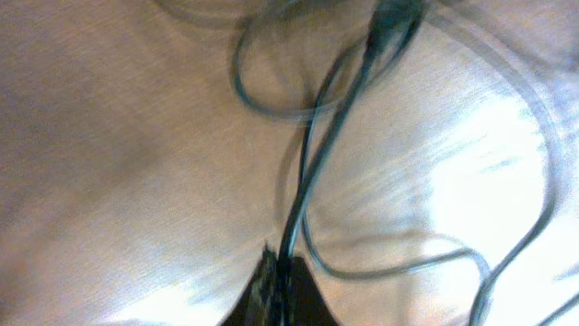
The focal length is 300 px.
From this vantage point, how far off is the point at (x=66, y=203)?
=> 5.2 inches
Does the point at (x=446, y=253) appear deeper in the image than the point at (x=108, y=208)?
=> yes
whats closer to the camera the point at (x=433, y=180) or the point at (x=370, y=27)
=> the point at (x=370, y=27)
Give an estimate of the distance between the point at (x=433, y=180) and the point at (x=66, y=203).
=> 6.9 inches
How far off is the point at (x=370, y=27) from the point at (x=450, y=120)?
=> 2.4 inches
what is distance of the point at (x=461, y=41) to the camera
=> 5.4 inches
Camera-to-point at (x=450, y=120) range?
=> 5.8 inches
